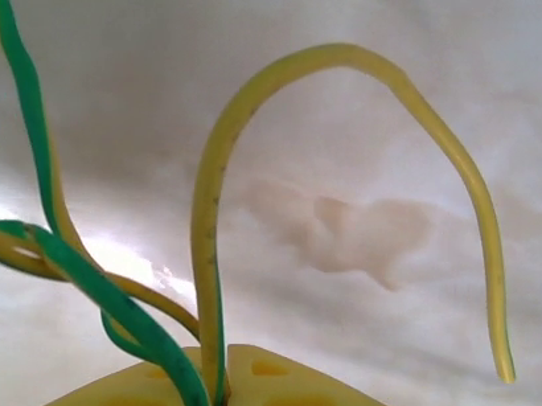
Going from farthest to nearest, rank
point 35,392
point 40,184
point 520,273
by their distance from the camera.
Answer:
point 520,273 > point 35,392 > point 40,184

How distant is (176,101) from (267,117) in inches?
0.84

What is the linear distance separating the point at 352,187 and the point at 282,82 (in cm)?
3.7

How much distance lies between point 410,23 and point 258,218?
2.22 inches

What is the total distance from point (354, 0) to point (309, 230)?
57 mm

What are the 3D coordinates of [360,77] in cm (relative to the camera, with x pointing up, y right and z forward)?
(2.8, 2.0, 12.0)

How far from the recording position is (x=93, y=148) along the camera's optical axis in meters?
0.10

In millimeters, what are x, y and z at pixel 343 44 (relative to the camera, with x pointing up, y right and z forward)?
(34, 15, 114)

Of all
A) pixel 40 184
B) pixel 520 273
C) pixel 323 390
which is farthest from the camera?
pixel 520 273

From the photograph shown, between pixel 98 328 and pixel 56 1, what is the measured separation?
78 mm

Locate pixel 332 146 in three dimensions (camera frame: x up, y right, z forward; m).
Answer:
(0.014, 0.014, 0.126)

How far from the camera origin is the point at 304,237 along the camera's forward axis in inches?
5.38

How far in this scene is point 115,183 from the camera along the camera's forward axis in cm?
10.9

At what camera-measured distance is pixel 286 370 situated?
8.2 centimetres

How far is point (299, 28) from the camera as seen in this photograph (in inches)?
4.26

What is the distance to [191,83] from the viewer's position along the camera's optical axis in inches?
4.13

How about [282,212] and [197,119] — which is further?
[282,212]

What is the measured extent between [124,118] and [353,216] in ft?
0.22

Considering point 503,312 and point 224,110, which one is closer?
point 224,110

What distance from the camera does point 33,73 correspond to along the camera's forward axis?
92 millimetres

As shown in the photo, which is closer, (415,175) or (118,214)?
(118,214)

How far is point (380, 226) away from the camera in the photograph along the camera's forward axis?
145mm

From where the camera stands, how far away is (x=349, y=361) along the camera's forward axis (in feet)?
0.55
